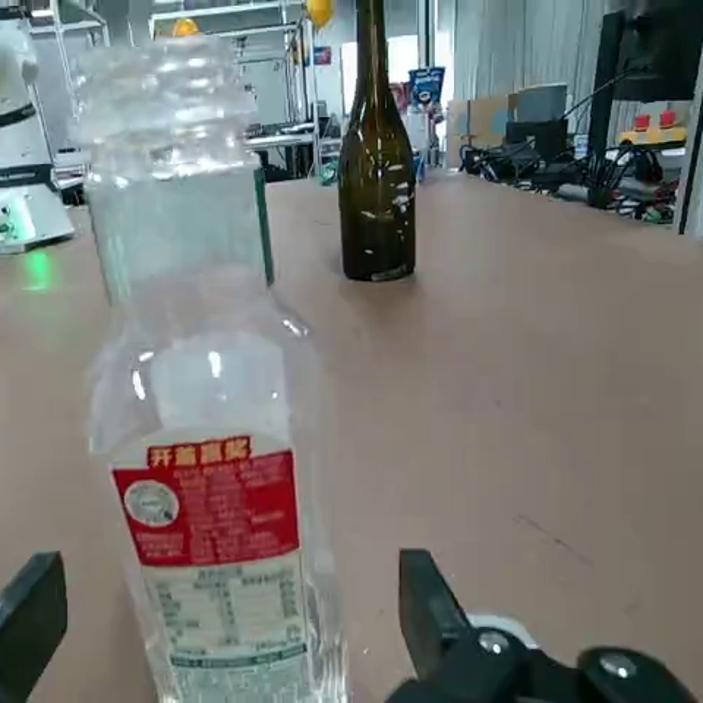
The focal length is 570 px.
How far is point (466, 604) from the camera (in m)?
0.223
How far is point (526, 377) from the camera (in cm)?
39.5
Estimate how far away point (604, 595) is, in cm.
21.9
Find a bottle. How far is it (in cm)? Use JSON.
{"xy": [375, 172], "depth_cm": 60.5}
